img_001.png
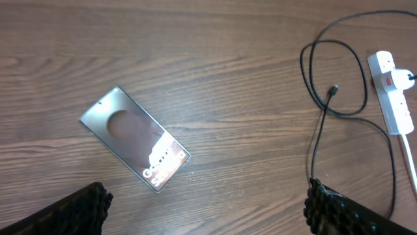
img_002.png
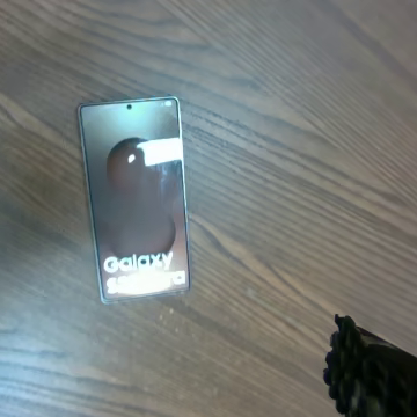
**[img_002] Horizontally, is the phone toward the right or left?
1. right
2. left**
2

